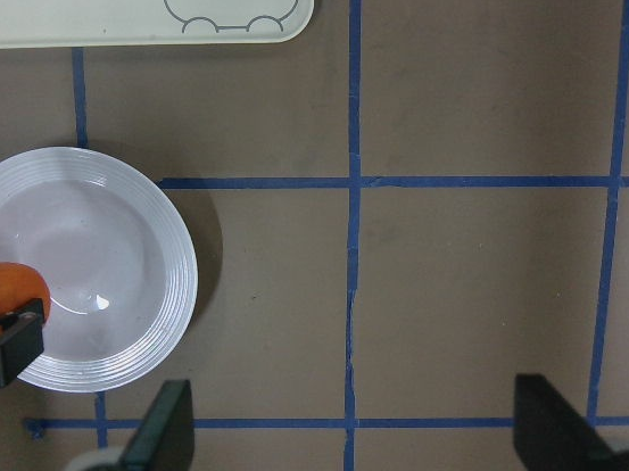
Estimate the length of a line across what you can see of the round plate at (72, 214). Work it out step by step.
Actual span ~ 22.3 cm
Edges: (2, 161), (152, 368)
Span in the image = sqrt((152 - 2)**2 + (368 - 161)**2) = 256 px
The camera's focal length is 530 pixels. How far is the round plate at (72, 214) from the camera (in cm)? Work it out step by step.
Distance = focal length * actual span / span in the image = 530 * 22.3 / 256 = 46.2 cm
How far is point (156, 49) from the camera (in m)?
0.46
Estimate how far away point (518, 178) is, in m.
0.48
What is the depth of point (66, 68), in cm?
46.2
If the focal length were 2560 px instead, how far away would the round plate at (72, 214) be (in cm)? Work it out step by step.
Distance = focal length * actual span / span in the image = 2560 * 22.3 / 256 = 223.0 cm
